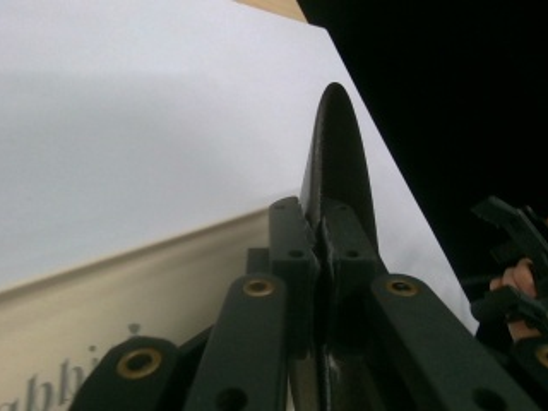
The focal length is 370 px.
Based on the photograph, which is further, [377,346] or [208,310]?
[208,310]

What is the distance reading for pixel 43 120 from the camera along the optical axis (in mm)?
210

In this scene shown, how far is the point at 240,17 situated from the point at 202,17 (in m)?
0.07

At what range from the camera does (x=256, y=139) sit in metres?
0.34

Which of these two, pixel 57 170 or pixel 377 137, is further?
pixel 377 137

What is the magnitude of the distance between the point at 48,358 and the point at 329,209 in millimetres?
148

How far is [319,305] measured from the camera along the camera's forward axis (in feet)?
0.29

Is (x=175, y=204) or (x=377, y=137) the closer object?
(x=175, y=204)

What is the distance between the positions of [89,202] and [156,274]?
57 mm

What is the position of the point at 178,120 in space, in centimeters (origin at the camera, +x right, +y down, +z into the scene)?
(-7.4, -6.6, 28.5)

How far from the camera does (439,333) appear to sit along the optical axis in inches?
2.32

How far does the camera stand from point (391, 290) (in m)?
0.07

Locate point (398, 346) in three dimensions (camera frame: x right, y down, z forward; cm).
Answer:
(2.0, 2.2, 5.9)

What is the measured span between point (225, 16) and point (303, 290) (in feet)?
1.26

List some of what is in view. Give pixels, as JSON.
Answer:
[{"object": "plate", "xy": [336, 158]}]

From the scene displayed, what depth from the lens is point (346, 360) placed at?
0.08 meters

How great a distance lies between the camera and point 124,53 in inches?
10.68

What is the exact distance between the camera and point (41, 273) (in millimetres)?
180
